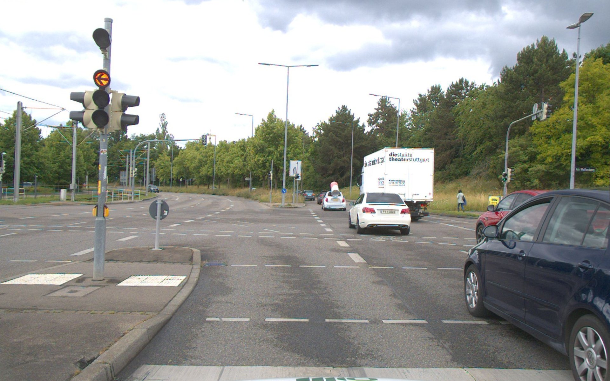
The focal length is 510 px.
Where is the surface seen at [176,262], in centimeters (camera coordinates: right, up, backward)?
(-263, -140, -1007)

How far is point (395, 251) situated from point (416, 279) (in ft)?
13.1

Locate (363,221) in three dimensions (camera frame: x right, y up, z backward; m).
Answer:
(1.83, -1.10, -17.46)

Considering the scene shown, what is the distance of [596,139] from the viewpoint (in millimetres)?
44790

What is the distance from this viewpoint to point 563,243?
4.49 meters

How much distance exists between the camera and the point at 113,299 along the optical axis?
22.1 ft

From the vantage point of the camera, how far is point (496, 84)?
66.1 metres

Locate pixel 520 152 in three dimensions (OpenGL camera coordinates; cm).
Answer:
(2011, 320, -4893)

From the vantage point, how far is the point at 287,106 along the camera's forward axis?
140ft

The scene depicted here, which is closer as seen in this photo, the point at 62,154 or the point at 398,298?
the point at 398,298

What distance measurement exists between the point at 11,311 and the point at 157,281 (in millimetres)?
2271

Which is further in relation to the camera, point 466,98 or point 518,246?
point 466,98

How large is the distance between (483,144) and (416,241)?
154 feet

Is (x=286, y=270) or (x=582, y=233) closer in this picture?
(x=582, y=233)

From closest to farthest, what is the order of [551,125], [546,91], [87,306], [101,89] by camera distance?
[87,306]
[101,89]
[551,125]
[546,91]

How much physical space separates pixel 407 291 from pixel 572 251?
3655mm

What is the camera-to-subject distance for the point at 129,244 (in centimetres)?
1311

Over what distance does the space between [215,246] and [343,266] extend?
13.5 ft

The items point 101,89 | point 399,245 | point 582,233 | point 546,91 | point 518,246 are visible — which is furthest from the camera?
point 546,91

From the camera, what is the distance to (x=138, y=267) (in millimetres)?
9270

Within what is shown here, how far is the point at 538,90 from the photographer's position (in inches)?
2273

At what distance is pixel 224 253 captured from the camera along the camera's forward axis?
11.7m

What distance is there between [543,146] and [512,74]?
345 inches
